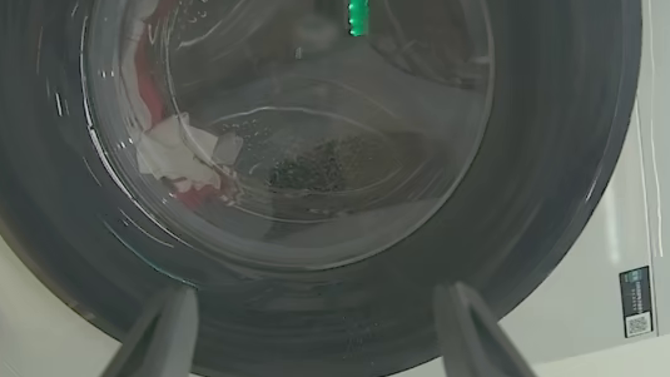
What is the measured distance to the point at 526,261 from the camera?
16.79 inches

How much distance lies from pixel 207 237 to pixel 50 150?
12.7cm

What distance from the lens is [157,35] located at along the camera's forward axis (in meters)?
0.436

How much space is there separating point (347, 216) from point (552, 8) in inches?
7.92

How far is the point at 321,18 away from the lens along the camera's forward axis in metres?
0.433

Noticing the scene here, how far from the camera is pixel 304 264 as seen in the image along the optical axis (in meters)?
0.472

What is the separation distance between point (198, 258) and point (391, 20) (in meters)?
0.221

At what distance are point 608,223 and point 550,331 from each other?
0.105 metres

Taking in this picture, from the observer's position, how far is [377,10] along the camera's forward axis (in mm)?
428

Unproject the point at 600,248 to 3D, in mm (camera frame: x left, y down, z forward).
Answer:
(-206, 47, 483)

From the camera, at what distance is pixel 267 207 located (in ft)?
1.582

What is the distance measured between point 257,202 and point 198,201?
0.046 meters

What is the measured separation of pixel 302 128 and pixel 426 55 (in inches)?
4.07

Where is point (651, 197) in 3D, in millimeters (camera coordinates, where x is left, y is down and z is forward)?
(-239, 7, 472)

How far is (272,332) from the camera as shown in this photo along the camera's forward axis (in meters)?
0.450

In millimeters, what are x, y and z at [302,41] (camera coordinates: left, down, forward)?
(23, -103, 441)

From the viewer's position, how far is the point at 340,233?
476 mm

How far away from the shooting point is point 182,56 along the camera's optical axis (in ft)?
1.471
